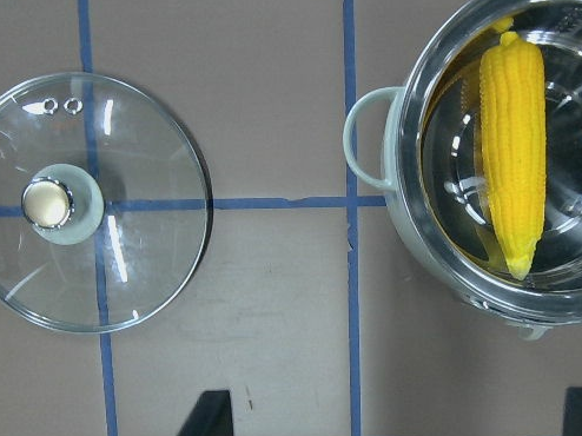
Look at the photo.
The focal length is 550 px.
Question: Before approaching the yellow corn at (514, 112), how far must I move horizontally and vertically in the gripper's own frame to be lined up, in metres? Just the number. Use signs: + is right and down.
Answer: (0.100, -0.101)

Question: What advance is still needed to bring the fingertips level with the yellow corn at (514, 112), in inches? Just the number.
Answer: 11.1

